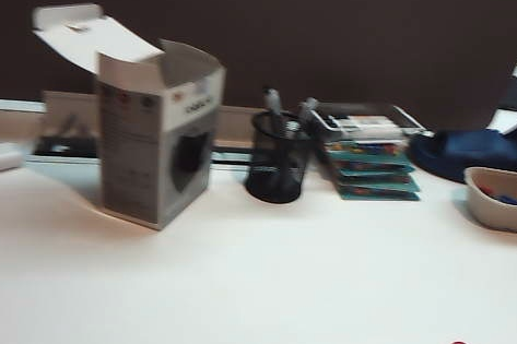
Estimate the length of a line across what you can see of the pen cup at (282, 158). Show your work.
Physical size ≈ 7.5 cm
Endpoints: (251, 155), (307, 161)
Size in pixels = √((307 - 251)² + (161 - 155)²) = 56 px
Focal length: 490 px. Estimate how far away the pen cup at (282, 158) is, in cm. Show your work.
Depth = focal length × physical size / size in pixels = 490 × 7.5 / 56 = 65.6 cm
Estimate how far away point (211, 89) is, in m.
0.573
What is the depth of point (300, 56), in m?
0.805
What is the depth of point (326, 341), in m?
0.470
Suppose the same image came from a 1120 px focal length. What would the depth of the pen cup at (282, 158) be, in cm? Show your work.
Depth = focal length × physical size / size in pixels = 1120 × 7.5 / 56 = 150.0 cm
